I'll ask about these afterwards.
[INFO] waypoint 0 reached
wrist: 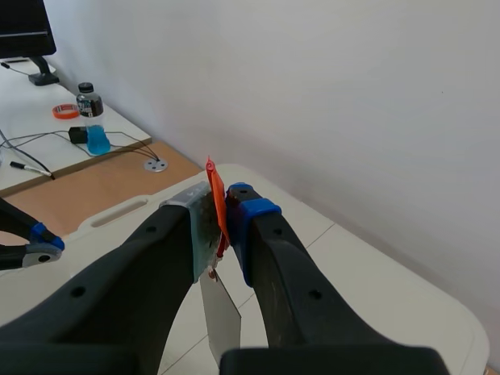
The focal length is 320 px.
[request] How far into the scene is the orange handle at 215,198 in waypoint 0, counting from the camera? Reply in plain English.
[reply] It's 0.119 m away.
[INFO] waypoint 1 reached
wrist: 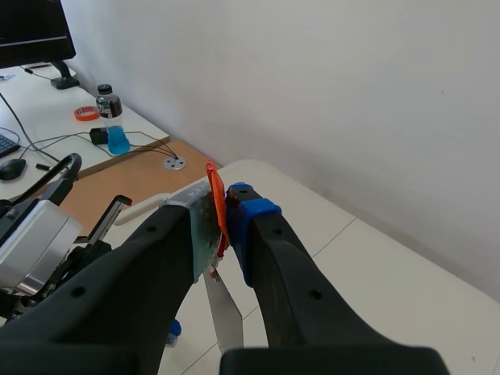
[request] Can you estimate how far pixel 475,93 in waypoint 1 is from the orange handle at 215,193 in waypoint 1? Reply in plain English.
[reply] Close to 0.519 m.
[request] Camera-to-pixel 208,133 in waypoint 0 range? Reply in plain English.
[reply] 0.946 m or so.
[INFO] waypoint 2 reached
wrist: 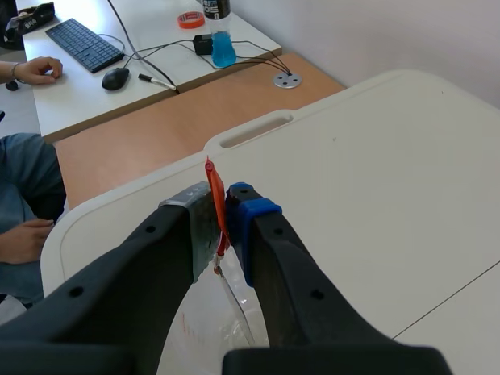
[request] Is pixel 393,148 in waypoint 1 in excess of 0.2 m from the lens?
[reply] Yes.
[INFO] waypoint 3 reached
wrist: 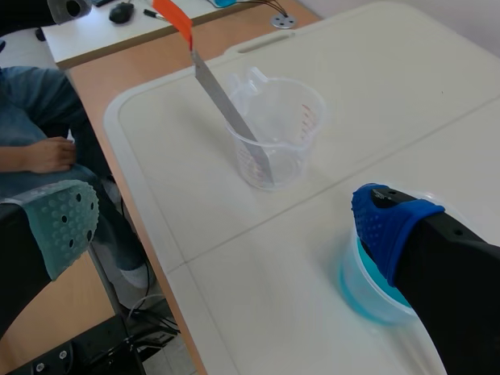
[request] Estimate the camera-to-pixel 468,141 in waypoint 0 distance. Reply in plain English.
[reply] It's roughly 0.493 m from the lens.
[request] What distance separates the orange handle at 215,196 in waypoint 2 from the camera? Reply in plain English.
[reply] Somewhere near 0.118 m.
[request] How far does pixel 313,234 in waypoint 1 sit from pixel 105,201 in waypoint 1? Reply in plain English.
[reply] About 0.631 m, straight-line.
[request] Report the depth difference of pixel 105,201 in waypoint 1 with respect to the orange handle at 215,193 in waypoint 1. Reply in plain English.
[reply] By about 0.776 m.
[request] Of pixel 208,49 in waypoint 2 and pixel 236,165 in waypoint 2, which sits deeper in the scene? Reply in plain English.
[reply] I'd go with pixel 208,49 in waypoint 2.
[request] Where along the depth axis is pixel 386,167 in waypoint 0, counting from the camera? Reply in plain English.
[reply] It's roughly 0.607 m from the lens.
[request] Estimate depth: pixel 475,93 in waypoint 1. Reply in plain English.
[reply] The camera is 0.467 m from pixel 475,93 in waypoint 1.
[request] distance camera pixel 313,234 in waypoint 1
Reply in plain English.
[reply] Around 0.529 m.
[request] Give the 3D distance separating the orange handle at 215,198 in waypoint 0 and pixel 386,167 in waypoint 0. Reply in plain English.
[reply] About 0.563 m, straight-line.
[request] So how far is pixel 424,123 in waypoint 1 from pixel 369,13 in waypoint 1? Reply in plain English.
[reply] I get 0.209 m.
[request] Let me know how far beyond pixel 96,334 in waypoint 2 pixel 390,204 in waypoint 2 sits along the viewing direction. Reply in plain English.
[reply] Just about 0.255 m.
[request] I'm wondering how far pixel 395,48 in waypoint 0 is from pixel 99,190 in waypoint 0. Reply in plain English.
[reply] The distance is about 0.820 m.
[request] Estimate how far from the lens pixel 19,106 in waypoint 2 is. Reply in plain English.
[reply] Looks like 2.144 m.
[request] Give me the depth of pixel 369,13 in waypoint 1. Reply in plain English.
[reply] Pixel 369,13 in waypoint 1 sits about 0.523 m away.
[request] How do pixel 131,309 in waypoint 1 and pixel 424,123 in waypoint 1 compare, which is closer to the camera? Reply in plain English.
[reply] Pixel 131,309 in waypoint 1 sits closer.
